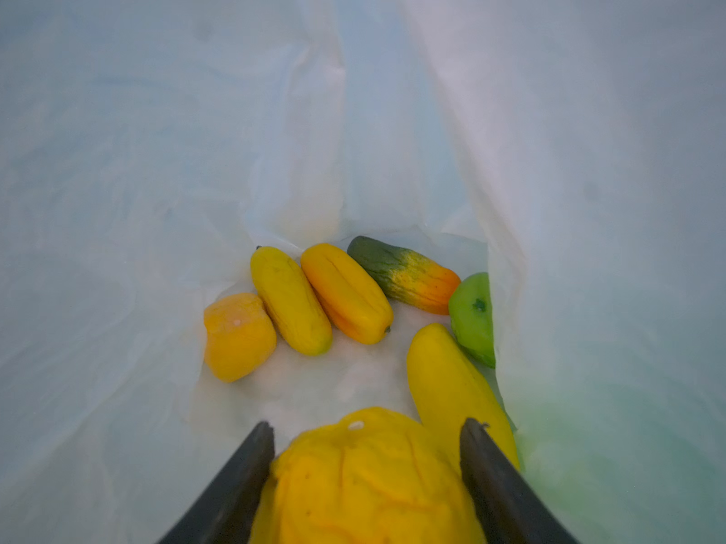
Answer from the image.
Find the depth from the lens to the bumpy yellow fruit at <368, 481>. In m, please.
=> 0.076
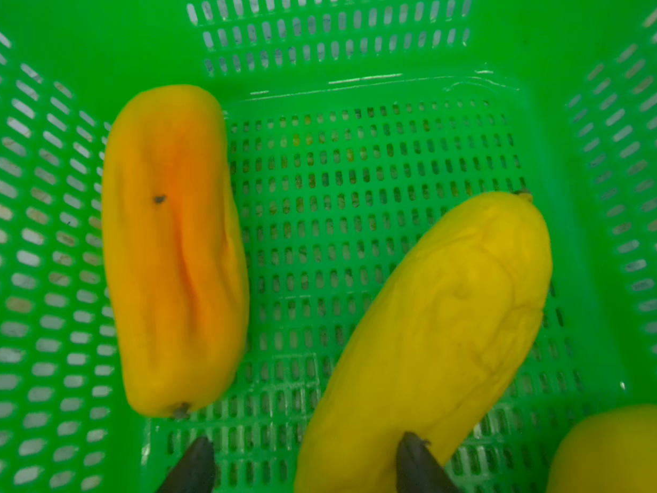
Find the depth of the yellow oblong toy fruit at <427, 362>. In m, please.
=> 0.101
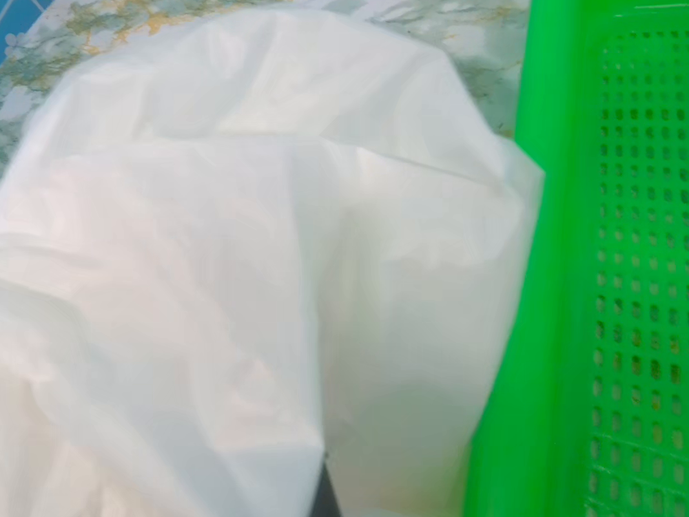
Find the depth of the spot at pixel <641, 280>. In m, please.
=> 0.220
